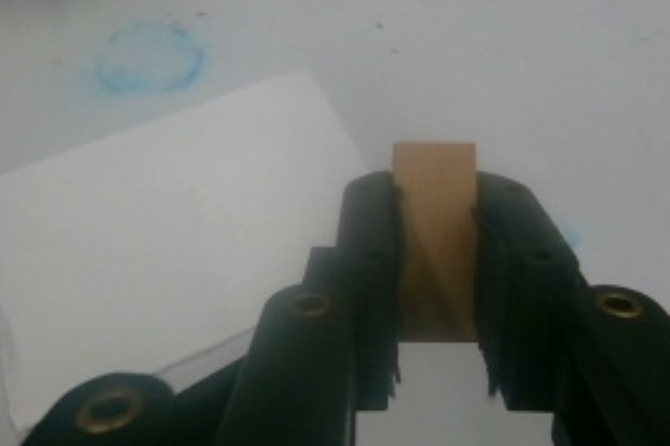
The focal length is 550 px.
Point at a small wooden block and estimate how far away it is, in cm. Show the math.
Pixel: (434, 235)
Endpoints: (434, 142), (434, 341)
Apparent size = 341 - 142 = 199 px
Real size: about 3.8 cm
Distance from the camera = focal length * real size / apparent size = 550 * 3.8 / 199 = 10.5 cm
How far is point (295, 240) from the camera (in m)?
0.220
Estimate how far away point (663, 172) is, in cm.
25.4
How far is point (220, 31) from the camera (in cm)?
26.8
